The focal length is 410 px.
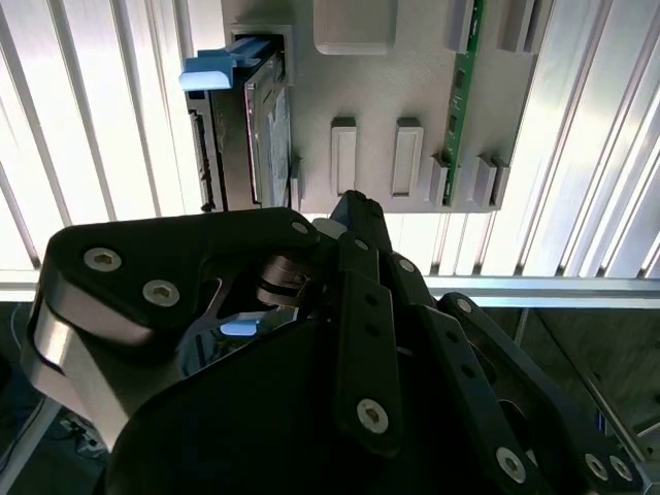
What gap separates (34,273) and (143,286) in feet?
1.23

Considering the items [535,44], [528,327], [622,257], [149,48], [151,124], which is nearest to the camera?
[535,44]

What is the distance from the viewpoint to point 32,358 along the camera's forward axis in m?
0.08

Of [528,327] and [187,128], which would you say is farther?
[528,327]

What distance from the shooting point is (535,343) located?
1.51 m

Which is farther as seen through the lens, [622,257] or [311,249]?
[622,257]

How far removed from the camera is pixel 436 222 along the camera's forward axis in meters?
0.35

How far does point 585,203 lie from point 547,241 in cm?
4.3

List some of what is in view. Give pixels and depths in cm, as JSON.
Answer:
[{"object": "green circuit strip", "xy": [465, 83], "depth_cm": 26.4}, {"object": "holder", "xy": [392, 62], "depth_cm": 27.3}, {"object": "disk", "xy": [262, 135], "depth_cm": 17.1}]

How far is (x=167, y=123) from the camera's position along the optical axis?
0.30 meters

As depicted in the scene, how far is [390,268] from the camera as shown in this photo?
0.387 feet

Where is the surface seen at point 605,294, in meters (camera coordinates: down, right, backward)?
(0.048, 0.268, -0.391)

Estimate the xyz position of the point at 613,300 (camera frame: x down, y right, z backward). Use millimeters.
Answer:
(54, 275, -392)

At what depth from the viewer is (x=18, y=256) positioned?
358mm

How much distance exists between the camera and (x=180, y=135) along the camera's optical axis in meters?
0.30

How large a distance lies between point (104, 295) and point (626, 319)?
177.6 centimetres

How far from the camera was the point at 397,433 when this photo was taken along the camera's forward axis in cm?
6.5

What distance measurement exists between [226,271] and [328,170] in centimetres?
22.3
